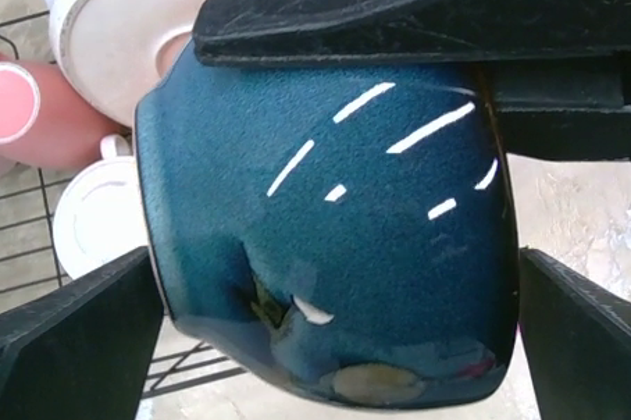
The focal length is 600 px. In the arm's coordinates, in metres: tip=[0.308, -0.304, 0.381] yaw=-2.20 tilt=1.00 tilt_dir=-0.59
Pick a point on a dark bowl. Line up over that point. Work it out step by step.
Dark bowl: pixel (328, 238)
Going straight down, the gripper lands at: (339, 256)
Error right in the picture ≈ 0.003 m
Error up in the picture ≈ 0.003 m
Picture right, in the arm's axes = (cos(yaw), sin(yaw)) = (cos(-2.20), sin(-2.20)) = (-0.589, -0.808)
Picture up, in the arm's axes = (-sin(yaw), cos(yaw)) = (0.808, -0.589)
Move = error right × picture right + error up × picture up = 0.003 × (-0.589, -0.808) + 0.003 × (0.808, -0.589) = (0.001, -0.004) m
Goal = tip + move = (0.308, -0.304) + (0.001, -0.004) = (0.309, -0.308) m
Distance to move = √(0.001² + (-0.004)²) = 0.004 m
Lined up before moving (within 0.02 m)? 0.004 < 0.02, so yes
